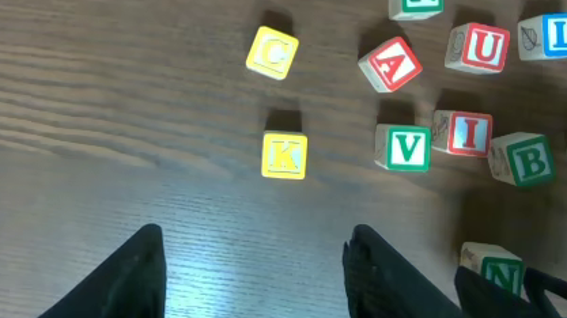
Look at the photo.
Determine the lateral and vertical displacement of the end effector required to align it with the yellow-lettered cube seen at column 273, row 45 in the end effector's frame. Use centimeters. Right 1.6 centimetres and down 3.3 centimetres.
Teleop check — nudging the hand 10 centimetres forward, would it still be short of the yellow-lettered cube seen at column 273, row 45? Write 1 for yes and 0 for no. 1
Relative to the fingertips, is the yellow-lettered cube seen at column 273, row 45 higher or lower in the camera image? Higher.
